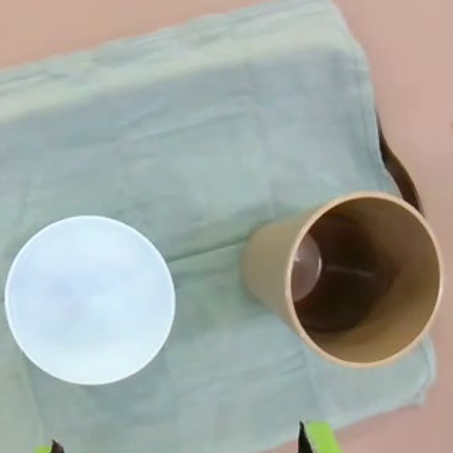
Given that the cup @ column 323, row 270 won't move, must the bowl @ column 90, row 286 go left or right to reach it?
Right.
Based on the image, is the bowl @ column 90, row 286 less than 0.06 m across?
No.
